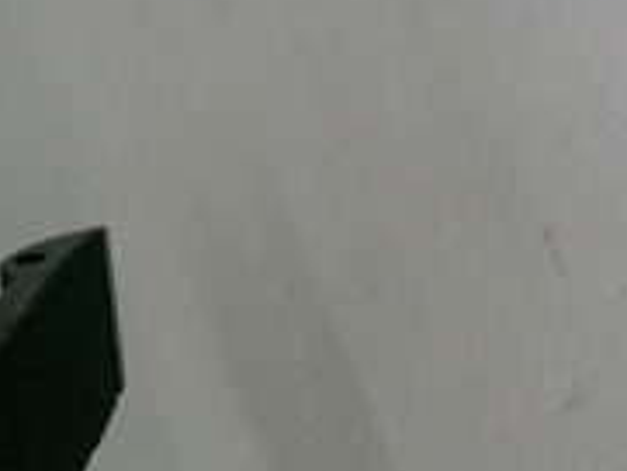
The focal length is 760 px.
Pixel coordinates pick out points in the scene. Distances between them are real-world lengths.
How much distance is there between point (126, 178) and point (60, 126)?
0.88 inches

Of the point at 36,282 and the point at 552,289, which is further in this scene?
the point at 552,289

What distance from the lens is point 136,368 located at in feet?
0.631

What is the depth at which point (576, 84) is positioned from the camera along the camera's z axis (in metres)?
0.211

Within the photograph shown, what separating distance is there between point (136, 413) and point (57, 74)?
9.2cm

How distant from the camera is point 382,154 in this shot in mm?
205

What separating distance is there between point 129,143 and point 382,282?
7.6 centimetres

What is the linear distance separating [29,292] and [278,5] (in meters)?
0.147

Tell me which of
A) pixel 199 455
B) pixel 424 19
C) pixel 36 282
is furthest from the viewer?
pixel 424 19

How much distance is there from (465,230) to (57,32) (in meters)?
0.123

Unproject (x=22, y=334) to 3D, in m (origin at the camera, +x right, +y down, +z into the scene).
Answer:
(-0.029, 0.010, 0.077)

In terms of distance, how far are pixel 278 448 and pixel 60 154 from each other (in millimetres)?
95

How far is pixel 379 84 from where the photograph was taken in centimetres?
20.8

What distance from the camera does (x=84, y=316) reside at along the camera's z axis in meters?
0.094

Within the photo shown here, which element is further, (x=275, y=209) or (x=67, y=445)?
(x=275, y=209)

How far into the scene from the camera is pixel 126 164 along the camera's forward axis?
200mm

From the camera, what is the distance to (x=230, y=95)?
204 mm

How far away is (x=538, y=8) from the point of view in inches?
8.43

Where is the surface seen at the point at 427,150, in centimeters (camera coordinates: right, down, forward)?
(3.1, -2.3, 20.6)

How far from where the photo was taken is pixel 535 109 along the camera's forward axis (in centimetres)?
21.0

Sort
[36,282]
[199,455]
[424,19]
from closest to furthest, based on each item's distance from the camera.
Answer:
[36,282] < [199,455] < [424,19]

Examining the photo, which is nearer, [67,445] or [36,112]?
[67,445]

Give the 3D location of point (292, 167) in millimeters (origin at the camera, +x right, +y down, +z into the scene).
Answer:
(-5, -18, 202)
